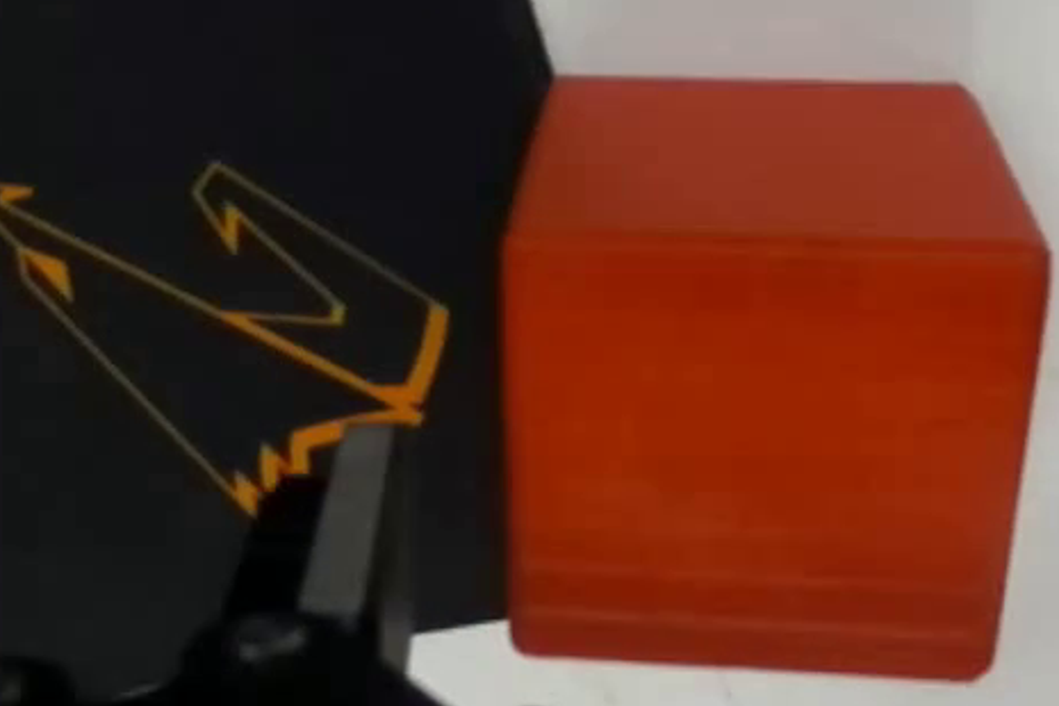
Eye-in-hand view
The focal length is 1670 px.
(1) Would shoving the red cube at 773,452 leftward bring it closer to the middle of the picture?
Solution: yes
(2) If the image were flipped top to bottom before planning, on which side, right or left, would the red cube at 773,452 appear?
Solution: right
